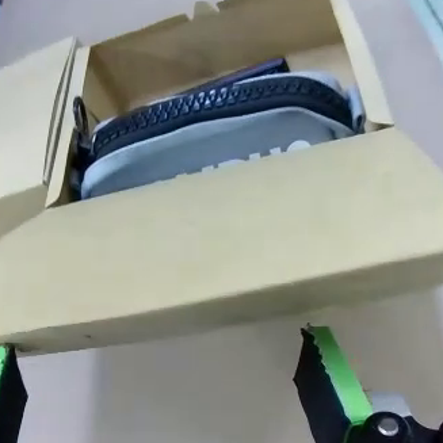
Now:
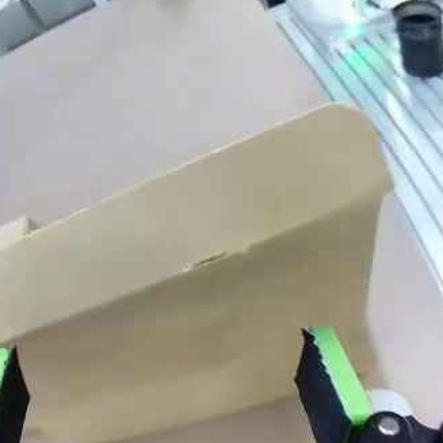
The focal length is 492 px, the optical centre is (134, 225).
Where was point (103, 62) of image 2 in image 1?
out of view
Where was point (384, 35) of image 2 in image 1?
out of view
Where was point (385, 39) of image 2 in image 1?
out of view
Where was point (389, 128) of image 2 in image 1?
out of view
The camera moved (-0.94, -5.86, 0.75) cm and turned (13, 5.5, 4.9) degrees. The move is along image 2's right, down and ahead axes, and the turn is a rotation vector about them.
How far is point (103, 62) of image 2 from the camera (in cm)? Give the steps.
In image 1: out of view, so can't triangulate
Depth ≈ 78.9 cm
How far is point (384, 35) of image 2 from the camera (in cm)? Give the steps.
In image 1: out of view, so can't triangulate
Depth ≈ 74.2 cm
